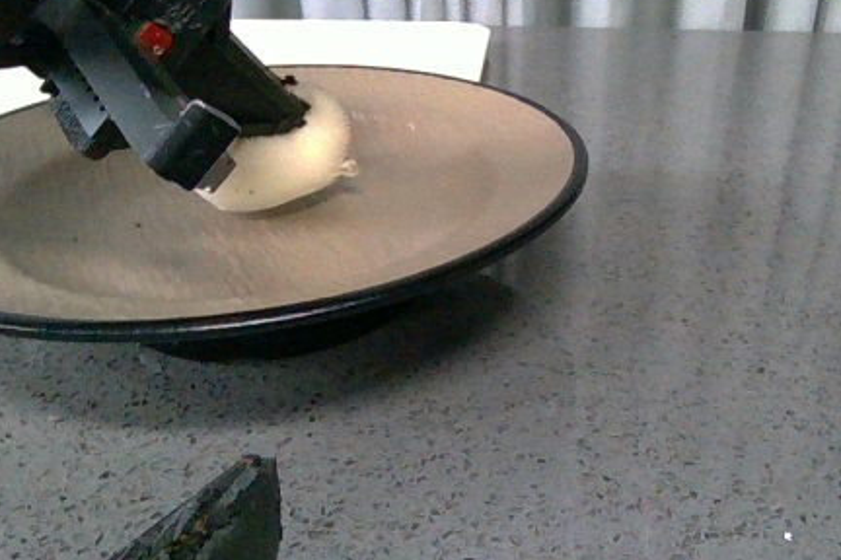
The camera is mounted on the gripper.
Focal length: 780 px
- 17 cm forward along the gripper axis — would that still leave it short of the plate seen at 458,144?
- yep
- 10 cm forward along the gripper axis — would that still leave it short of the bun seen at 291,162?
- yep
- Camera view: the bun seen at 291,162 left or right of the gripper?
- left
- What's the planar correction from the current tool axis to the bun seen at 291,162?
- left by 0.088 m and down by 0.024 m
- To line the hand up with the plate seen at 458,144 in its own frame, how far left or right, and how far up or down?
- left by 0.032 m and down by 0.032 m
